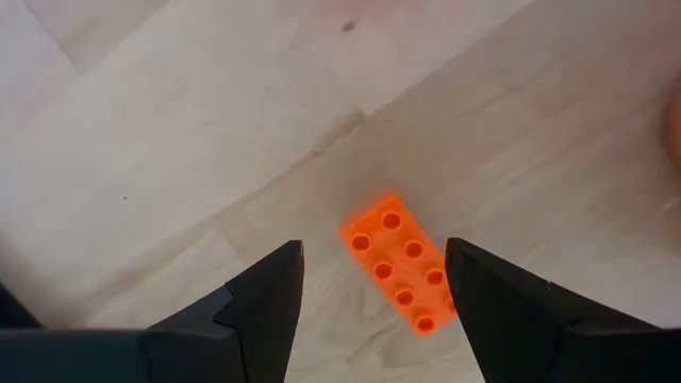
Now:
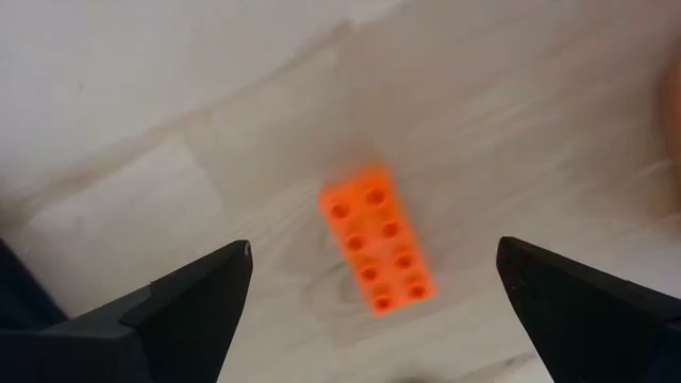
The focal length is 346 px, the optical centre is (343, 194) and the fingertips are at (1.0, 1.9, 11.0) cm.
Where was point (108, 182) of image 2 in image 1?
[155, 278]
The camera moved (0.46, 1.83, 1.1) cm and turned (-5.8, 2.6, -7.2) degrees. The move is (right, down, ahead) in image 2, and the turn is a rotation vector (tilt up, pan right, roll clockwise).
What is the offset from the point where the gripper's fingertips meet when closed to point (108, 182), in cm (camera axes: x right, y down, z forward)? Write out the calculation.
Same point in image 1: (155, 278)
Lens distortion: small
With the camera's turn undone = (155, 278) rotated by (5.8, -2.6, 7.2) degrees = (130, 218)
Shift in y = 218 − 182 = 36 px
Pixels from centre = 218 − 194 = 24 px
Depth = (focal length × move down − pixels from centre × move ahead) / shift = (346 × 1.83 − 24 × 1.1) / 36 = (633.18 − 26.4) / 36 = 606.78 / 36 = 16.9 cm
Right of the camera ≈ -11.7 cm
Down from the camera ≈ -0.6 cm
Offset = (right, down, depth) − fingertips = (-11.7, -0.6, 16.9) − (1.0, 1.9, 11.0) = (-12.7, -2.5, 5.9) cm
Between the fingers? no
